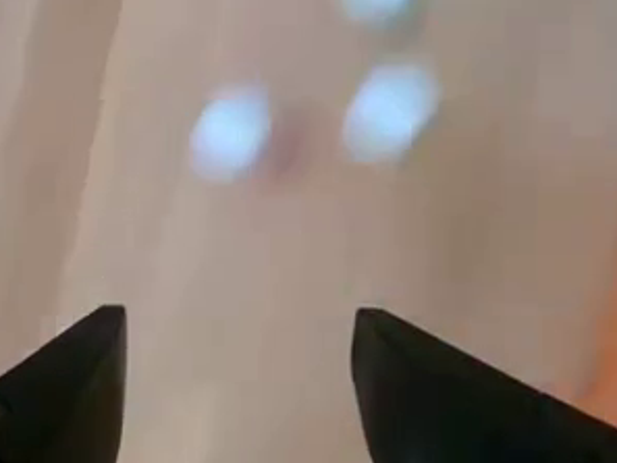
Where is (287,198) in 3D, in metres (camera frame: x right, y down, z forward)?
(-0.011, -0.015, 0.315)

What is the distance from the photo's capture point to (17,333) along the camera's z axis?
13.17 inches

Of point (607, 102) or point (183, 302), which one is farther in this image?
point (183, 302)

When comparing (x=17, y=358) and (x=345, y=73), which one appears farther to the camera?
(x=17, y=358)

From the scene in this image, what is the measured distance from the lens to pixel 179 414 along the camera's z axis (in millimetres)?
324

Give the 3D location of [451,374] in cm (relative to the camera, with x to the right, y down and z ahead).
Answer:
(1.7, 1.8, 8.7)

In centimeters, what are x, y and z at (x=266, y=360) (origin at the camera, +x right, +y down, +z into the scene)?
(-2.0, 6.0, 31.8)

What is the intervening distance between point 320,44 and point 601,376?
18.3cm

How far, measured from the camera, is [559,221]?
30.1 centimetres

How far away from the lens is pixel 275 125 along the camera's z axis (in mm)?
315

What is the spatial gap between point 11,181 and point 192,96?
0.108 metres

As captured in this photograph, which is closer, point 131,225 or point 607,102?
point 607,102

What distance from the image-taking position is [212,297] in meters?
0.321

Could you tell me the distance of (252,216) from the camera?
1.042 ft

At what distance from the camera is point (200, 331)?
32.2 centimetres

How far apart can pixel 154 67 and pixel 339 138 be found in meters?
0.097

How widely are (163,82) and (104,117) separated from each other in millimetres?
35

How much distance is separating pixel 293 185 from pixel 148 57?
0.097 m

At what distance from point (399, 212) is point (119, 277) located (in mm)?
138

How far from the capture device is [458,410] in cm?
7.7

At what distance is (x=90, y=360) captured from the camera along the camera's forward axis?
81 mm
